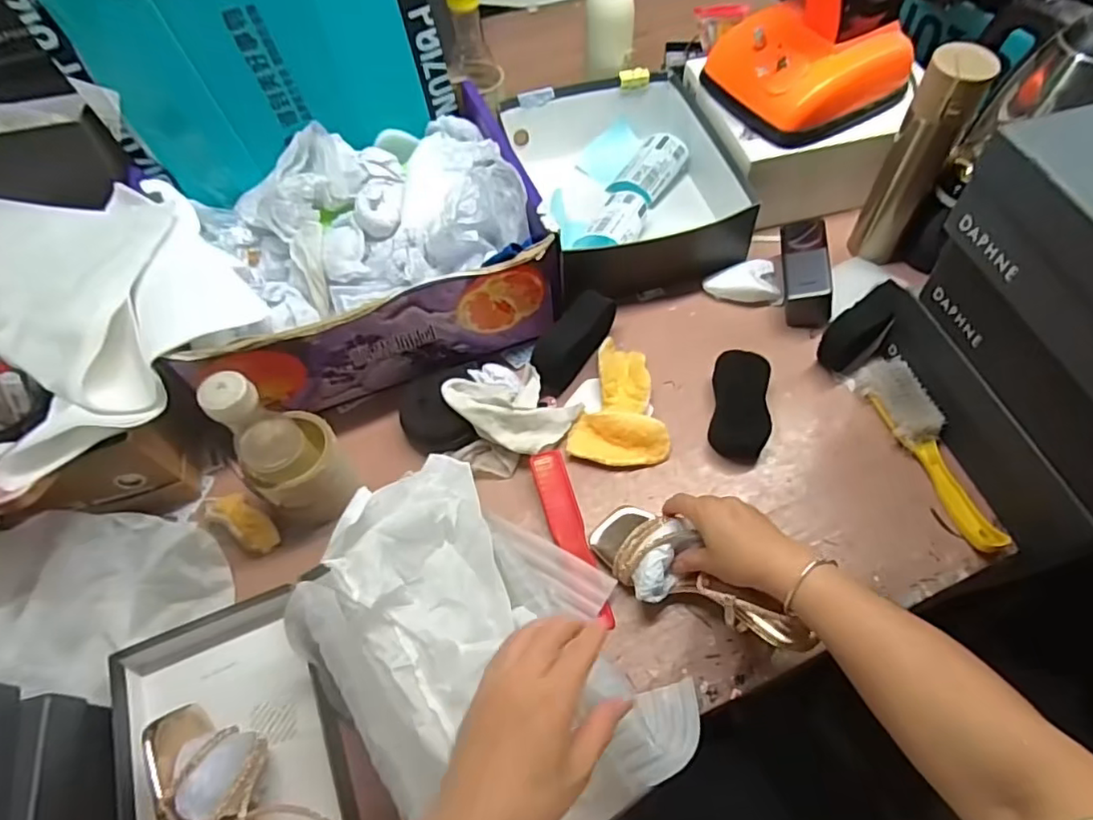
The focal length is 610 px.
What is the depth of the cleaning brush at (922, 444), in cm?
64.2
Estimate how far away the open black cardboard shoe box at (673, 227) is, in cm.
80.7
